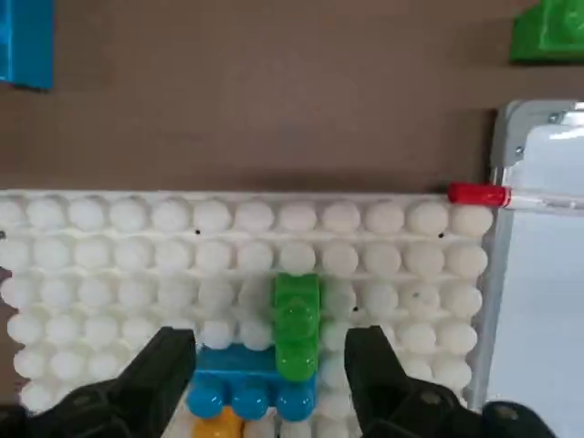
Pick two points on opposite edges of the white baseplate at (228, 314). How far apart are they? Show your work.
True span ≈ 36.0 cm
Edges: (18, 312), (470, 317)
Span in the image = √((470 - 18)² + (317 - 312)²) = 452 px
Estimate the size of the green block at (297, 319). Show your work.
True span ≈ 7.1 cm
Edges: (297, 276), (297, 380)
Span in the image = 380 - 276 = 104 px
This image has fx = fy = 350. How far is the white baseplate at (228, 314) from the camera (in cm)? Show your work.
Depth = focal length × true span / span in the image = 350 × 36.0 / 452 = 27.9 cm
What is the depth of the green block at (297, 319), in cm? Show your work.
Depth = focal length × true span / span in the image = 350 × 7.1 / 104 = 23.9 cm
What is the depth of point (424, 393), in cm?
9.4
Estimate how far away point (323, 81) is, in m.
0.270
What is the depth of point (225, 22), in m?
0.264
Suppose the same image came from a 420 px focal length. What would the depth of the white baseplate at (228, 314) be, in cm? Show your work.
Depth = focal length × true span / span in the image = 420 × 36.0 / 452 = 33.5 cm
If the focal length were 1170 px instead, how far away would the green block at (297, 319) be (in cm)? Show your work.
Depth = focal length × true span / span in the image = 1170 × 7.1 / 104 = 79.9 cm
